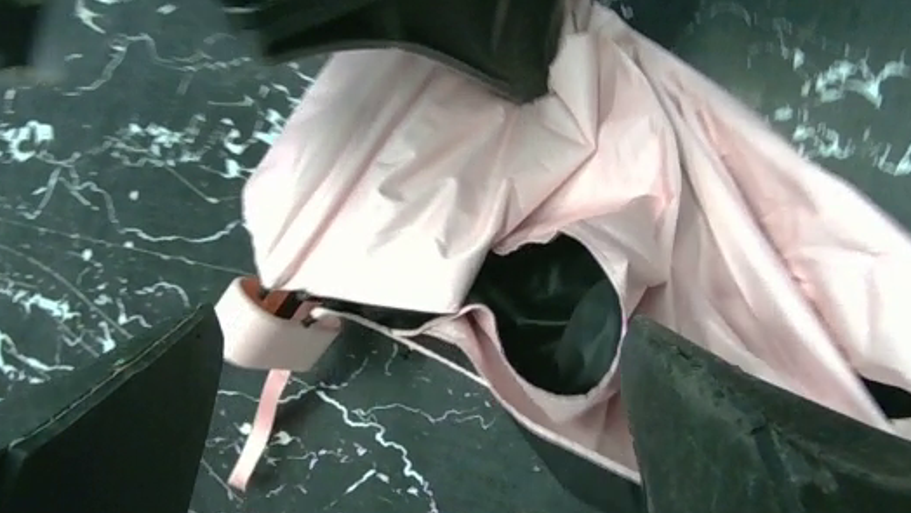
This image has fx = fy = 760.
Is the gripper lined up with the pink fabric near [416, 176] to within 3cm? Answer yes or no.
No.
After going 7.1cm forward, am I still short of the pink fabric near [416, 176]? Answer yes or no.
Yes.
